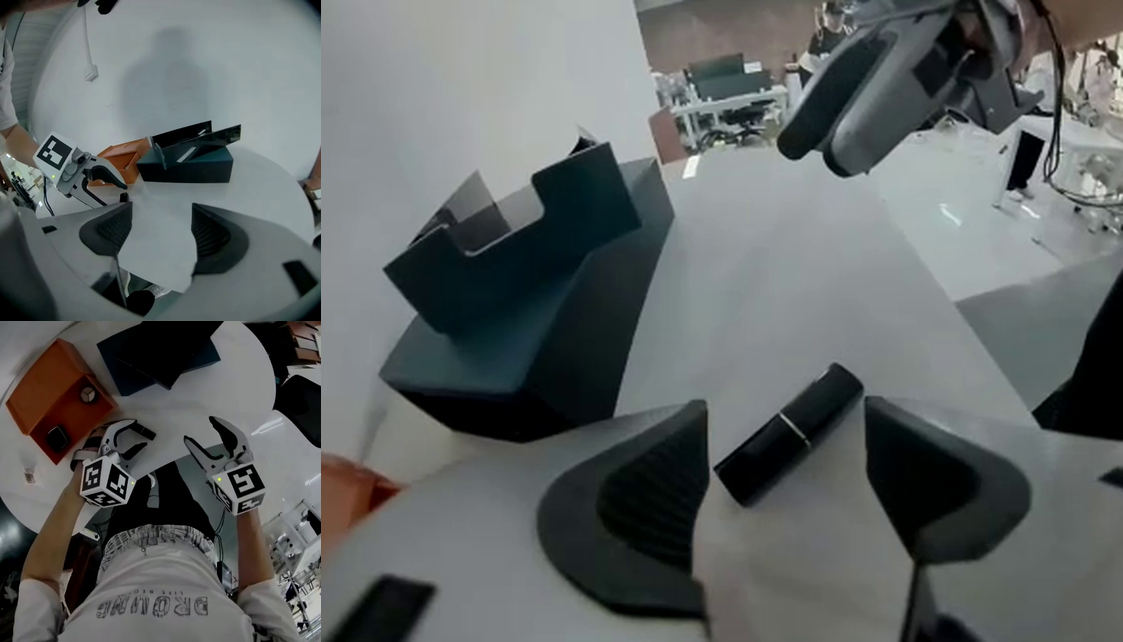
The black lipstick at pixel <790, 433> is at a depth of 5 inches.
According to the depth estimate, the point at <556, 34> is 18 inches from the camera.
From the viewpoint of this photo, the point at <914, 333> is 6 inches away.
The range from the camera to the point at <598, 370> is 6 inches.
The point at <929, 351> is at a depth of 5 inches.
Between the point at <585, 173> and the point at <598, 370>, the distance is 4 inches.
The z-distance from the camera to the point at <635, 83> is 38 inches.
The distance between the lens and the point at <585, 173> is 5 inches.
